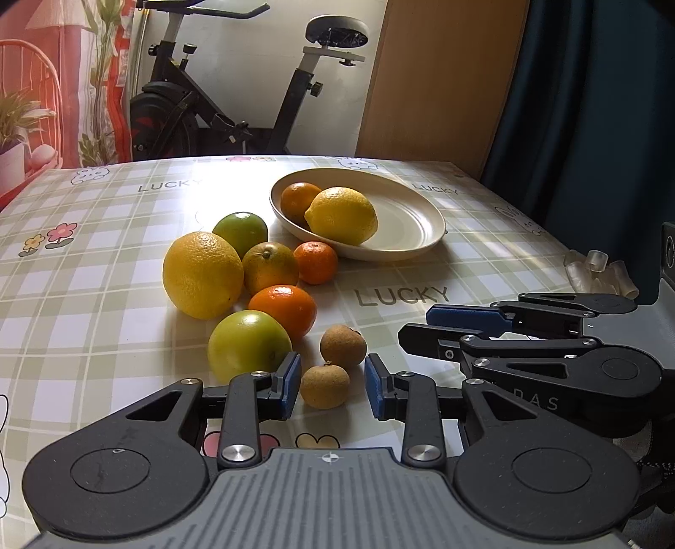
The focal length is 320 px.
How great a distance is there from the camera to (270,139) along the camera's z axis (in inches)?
39.90

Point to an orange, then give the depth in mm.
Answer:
(298, 199), 294 mm

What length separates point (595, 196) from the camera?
38.7 cm

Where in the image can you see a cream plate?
(422,241)

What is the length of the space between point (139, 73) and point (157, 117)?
425 millimetres

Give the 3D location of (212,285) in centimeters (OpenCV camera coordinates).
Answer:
(-7.1, 0.0, 18.2)

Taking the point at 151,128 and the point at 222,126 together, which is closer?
the point at 222,126

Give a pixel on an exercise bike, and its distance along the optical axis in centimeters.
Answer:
[202,104], 94.8 centimeters

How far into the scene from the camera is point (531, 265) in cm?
34.9

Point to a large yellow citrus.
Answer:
(203, 275)

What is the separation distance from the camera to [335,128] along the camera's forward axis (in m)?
1.34

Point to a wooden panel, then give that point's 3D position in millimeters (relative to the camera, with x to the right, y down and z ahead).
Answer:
(435, 85), at (230, -440, 568)

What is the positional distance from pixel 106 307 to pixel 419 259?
28.7cm

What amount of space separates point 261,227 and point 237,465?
208mm

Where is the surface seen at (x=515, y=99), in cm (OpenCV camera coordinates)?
(41.2, -41.3, 52.5)

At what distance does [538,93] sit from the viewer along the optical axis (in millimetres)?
479

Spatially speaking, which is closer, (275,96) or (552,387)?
(552,387)

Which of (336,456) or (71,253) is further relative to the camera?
(71,253)

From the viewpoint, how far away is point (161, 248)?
260mm

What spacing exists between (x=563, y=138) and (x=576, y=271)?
0.32m

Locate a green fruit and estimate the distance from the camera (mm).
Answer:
[249, 344], 148 mm

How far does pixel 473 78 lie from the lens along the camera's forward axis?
53.7 cm

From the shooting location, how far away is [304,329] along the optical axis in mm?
196
